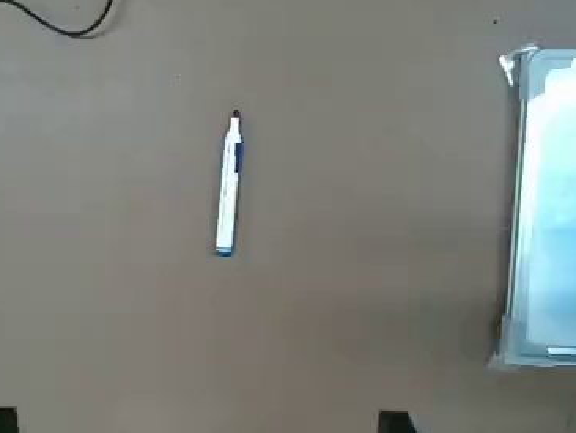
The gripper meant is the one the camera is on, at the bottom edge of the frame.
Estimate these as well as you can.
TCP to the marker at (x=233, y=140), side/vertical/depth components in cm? 0.1 cm right, 7.2 cm up, 43.1 cm forward
